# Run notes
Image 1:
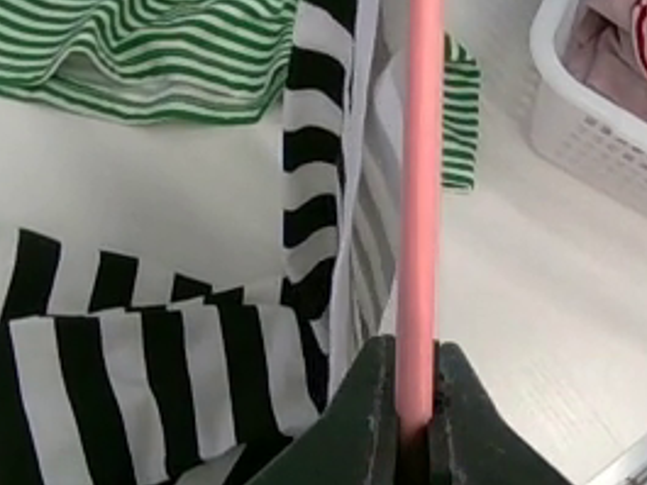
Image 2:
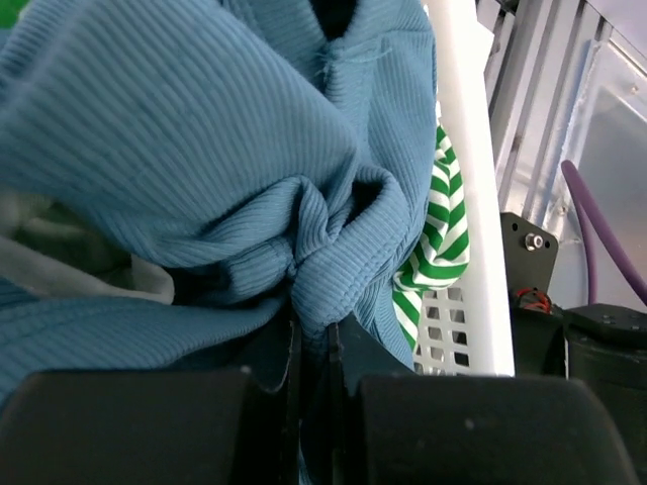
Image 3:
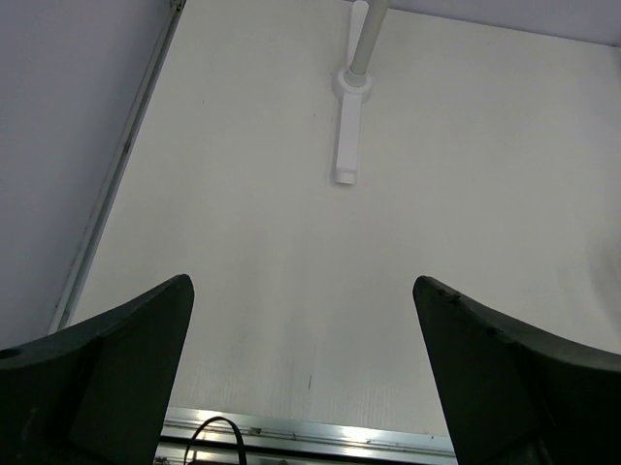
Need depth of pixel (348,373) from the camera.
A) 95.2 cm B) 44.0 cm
B
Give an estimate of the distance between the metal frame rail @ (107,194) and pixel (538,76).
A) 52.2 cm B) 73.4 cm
B
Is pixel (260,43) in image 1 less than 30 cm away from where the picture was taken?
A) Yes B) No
B
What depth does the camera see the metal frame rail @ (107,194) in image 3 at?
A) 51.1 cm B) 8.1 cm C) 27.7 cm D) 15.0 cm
A
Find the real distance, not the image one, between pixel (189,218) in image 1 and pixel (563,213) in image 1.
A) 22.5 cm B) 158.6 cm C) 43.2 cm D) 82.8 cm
A
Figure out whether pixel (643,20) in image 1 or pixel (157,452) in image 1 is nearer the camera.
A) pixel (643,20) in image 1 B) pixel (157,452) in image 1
B
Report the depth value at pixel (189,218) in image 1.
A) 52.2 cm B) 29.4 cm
A
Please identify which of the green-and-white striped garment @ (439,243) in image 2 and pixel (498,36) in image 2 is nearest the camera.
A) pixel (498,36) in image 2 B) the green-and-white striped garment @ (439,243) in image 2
B
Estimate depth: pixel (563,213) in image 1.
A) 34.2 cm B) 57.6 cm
B
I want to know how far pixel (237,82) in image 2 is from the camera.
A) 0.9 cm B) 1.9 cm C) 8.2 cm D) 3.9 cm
C
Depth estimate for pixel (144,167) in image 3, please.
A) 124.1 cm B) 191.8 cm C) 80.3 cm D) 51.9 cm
D
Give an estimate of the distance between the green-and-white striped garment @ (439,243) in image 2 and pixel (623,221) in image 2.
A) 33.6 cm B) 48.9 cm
A
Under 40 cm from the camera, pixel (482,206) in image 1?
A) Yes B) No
B
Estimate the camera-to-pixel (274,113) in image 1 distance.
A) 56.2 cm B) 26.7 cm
A
